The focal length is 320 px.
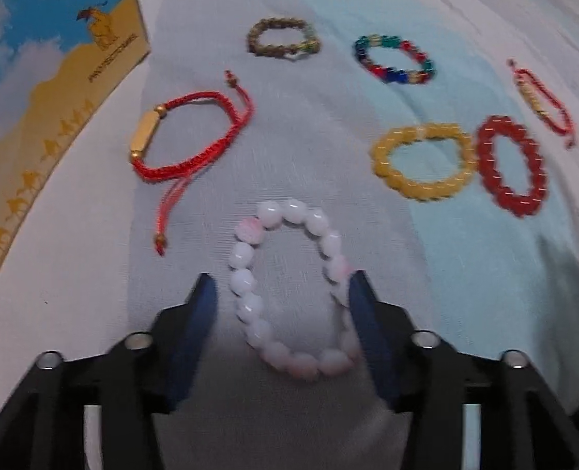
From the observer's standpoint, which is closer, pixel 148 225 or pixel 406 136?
pixel 148 225

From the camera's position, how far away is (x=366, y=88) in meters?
0.20

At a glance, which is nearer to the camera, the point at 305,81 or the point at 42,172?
the point at 42,172

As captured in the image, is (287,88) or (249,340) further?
(287,88)

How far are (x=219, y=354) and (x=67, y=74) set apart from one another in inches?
6.89

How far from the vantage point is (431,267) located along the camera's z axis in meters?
0.15

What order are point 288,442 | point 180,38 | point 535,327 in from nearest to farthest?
1. point 288,442
2. point 535,327
3. point 180,38

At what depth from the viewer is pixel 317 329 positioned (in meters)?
0.13

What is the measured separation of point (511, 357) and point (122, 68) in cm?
26.1

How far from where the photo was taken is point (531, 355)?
5.25 inches

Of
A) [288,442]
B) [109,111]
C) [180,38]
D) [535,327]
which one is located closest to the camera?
[288,442]

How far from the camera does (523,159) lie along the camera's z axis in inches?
7.32

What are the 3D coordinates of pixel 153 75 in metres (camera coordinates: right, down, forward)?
(-0.096, -0.111, 0.189)

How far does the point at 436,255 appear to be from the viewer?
6.07 inches

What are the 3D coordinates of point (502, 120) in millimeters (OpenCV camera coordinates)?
(164, -83, 191)

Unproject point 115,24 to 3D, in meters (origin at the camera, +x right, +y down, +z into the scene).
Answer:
(-0.115, -0.136, 0.152)

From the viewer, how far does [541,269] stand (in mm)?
153

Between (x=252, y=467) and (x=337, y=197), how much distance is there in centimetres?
13.6

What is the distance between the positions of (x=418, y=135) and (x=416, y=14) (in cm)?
18.9

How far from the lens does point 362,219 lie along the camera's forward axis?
6.19 inches

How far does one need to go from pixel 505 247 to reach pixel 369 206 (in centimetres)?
9.1

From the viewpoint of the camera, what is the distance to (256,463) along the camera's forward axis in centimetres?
10.9

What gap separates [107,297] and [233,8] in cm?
26.5
